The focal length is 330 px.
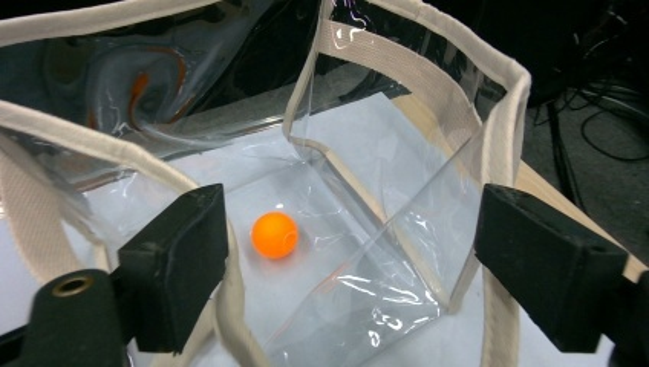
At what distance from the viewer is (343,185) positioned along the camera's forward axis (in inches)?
13.80

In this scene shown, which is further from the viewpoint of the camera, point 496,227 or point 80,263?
point 80,263

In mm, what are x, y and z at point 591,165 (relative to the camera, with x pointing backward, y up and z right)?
(-1217, 63, 987)

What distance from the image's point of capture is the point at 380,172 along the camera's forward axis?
0.363 metres

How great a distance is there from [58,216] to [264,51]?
0.169 metres

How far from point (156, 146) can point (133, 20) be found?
0.112 metres

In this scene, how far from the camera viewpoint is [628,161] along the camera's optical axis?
1.228 m

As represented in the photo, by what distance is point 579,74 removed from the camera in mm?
1405

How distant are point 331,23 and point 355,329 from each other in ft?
0.789

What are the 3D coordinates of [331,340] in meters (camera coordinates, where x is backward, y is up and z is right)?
(-0.259, -0.123, 0.006)

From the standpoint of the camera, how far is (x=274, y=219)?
28.2 centimetres

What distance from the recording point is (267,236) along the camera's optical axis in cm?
27.8

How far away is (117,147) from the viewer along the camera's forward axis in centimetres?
13.1

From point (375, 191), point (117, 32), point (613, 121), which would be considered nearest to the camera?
point (117, 32)

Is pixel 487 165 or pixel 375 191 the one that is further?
pixel 375 191

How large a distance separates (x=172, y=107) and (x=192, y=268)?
199 mm

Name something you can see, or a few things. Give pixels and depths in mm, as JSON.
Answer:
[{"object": "bag", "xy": [502, 115], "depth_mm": 118}]

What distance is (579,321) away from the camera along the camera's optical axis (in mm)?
66
